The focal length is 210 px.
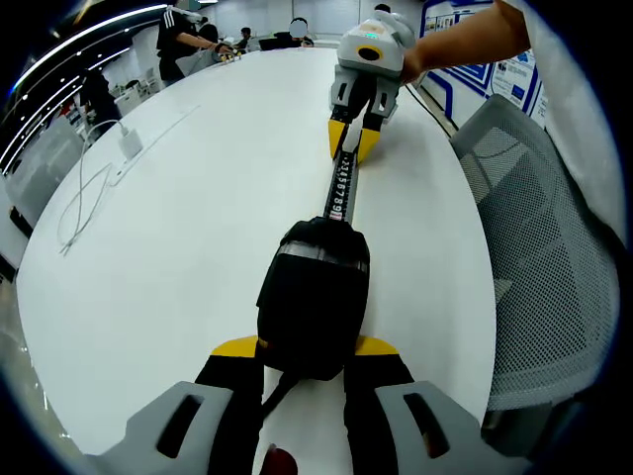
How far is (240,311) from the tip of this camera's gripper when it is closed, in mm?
71

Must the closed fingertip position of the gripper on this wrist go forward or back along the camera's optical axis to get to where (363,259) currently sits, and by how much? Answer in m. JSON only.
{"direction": "back", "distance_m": 0.036}

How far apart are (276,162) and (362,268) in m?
0.214

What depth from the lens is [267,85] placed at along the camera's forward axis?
456 millimetres

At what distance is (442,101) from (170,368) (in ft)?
12.521

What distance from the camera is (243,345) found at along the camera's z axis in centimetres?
9.1

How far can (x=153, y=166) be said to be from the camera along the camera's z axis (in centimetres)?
26.4

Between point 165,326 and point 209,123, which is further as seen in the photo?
point 209,123

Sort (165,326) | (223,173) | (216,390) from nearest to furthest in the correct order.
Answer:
1. (216,390)
2. (165,326)
3. (223,173)

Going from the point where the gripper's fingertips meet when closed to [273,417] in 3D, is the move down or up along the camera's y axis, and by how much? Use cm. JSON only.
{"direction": "down", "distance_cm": 6.8}

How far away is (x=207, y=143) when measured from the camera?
0.936ft

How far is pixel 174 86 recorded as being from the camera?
664 mm

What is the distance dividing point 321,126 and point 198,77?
92.9 cm

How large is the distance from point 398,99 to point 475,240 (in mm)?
423

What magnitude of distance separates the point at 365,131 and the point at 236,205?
0.171 meters

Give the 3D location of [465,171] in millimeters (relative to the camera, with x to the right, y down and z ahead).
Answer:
(273, -122, 285)

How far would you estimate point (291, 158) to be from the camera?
0.254 m

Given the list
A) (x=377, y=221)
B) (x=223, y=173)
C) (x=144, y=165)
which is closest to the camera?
(x=377, y=221)

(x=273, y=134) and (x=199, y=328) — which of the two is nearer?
(x=199, y=328)

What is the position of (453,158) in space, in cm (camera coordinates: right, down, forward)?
(23.9, -13.8, 27.5)

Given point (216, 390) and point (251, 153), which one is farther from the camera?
point (251, 153)

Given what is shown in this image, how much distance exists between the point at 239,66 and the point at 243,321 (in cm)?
110.4

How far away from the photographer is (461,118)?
6.318ft

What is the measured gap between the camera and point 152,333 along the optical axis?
135mm

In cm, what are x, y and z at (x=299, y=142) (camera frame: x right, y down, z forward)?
(-1.8, -13.8, 27.5)

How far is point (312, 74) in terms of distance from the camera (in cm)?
52.2

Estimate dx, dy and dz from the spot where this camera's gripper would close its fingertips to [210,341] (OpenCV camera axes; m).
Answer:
(-0.084, 0.022, 0.023)
